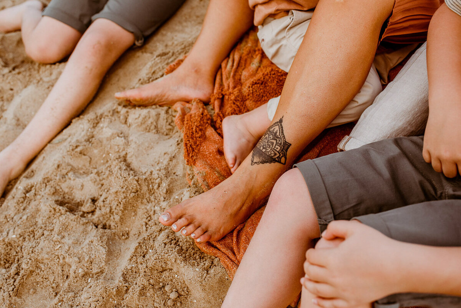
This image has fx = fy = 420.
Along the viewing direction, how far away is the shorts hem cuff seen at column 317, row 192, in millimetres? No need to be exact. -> 759 mm
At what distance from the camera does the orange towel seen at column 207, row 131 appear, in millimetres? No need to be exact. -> 1164 mm
